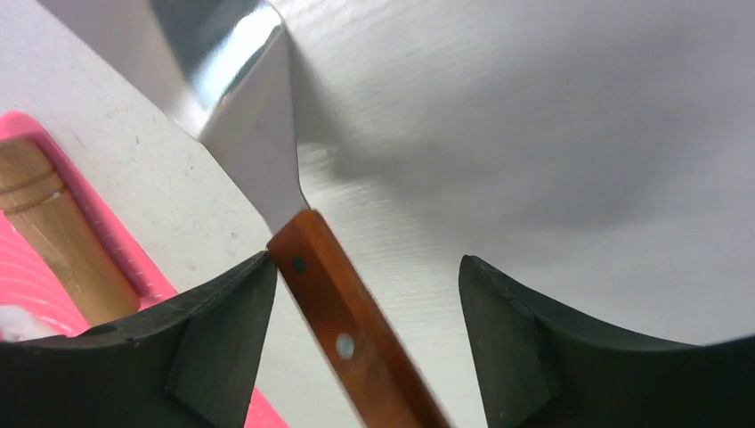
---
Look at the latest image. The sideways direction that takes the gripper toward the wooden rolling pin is left.
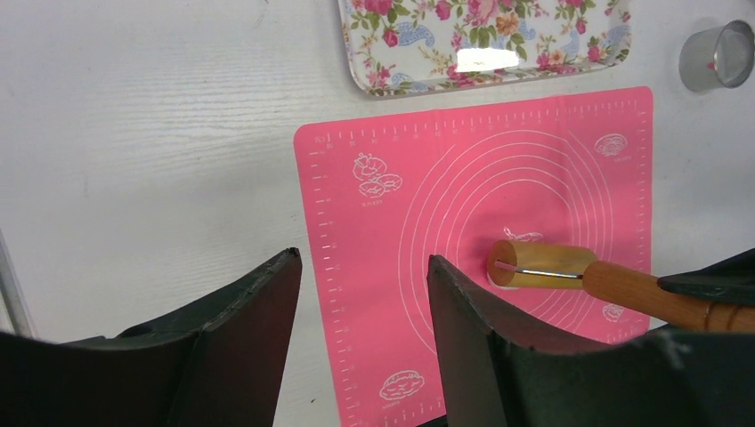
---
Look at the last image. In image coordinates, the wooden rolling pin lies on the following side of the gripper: right.
